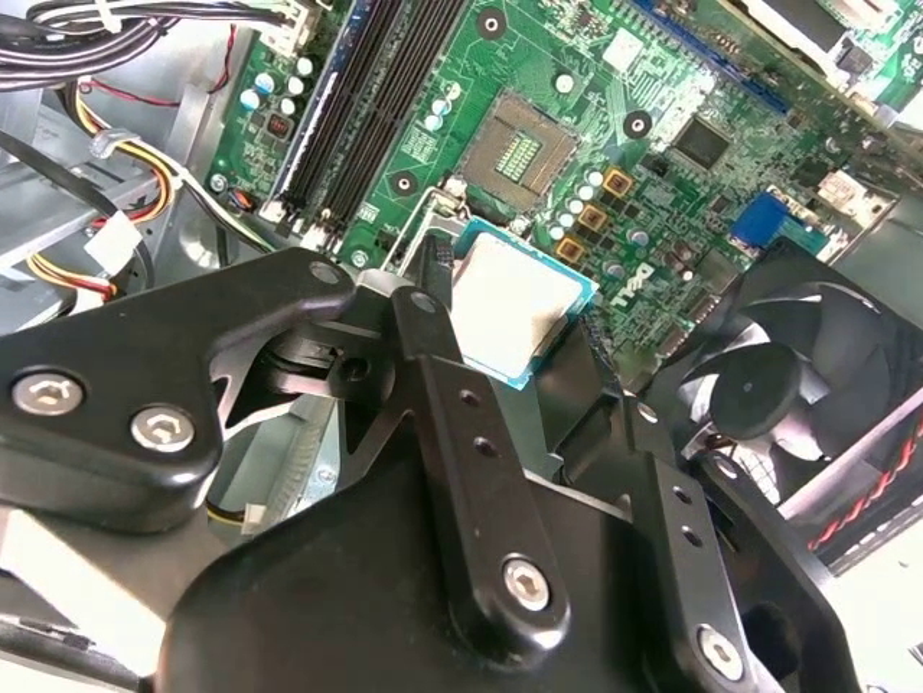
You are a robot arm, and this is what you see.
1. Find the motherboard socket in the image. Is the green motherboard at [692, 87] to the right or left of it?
right
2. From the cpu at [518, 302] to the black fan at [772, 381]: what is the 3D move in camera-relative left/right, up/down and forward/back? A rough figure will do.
right 89 mm; down 24 mm; forward 41 mm
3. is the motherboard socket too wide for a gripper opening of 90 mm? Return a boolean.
false
